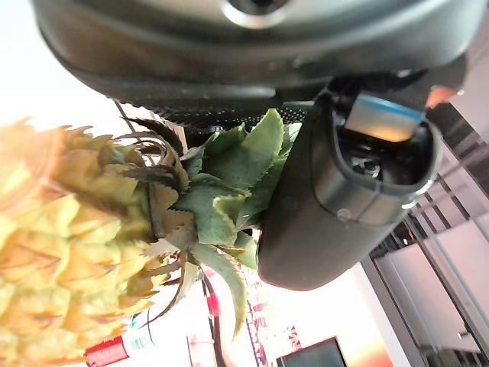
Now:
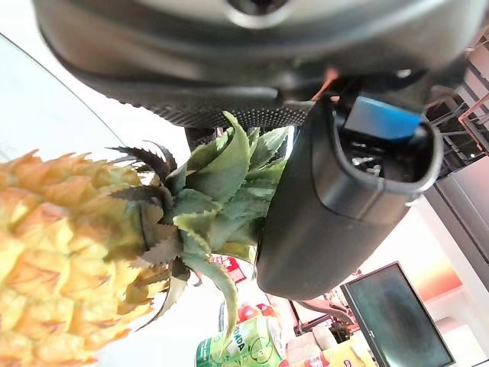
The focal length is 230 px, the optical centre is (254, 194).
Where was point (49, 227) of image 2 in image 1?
moved
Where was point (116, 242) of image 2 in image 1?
moved
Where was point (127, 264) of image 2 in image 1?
moved
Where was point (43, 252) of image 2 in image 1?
moved
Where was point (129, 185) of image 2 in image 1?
moved
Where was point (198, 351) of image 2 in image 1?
out of view
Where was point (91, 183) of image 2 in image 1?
moved
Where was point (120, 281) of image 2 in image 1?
moved
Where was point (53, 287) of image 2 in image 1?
moved
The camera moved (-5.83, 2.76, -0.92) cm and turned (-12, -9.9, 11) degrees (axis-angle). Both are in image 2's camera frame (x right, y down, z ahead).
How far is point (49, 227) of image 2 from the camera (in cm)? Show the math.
Same point in image 1: it moved, so can't triangulate
Estimated depth ~ 7.1 cm
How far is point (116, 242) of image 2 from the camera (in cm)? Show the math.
Same point in image 1: it moved, so can't triangulate
Estimated depth ~ 8.1 cm
